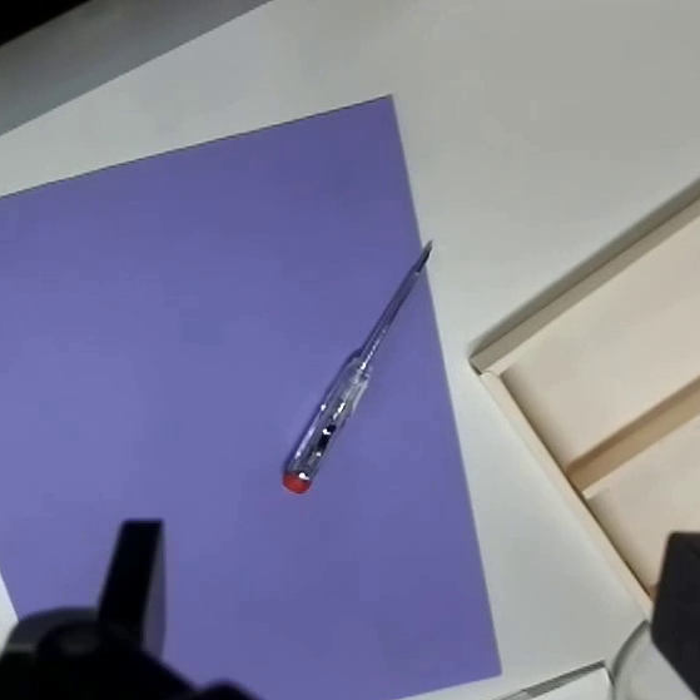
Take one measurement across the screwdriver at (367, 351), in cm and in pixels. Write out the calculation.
Physical span ≈ 14.3 cm
Endpoints: (289, 490), (430, 242)
Span in pixels = √((430 − 289)² + (490 − 242)²) = 285 px
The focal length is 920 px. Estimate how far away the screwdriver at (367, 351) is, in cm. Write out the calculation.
Depth = focal length × physical span / span in pixels = 920 × 14.3 / 285 = 46.2 cm
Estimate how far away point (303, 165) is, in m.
0.438
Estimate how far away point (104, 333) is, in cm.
46.3
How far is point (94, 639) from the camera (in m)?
0.115
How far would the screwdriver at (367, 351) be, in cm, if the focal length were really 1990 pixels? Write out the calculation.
Depth = focal length × physical span / span in pixels = 1990 × 14.3 / 285 = 99.8 cm
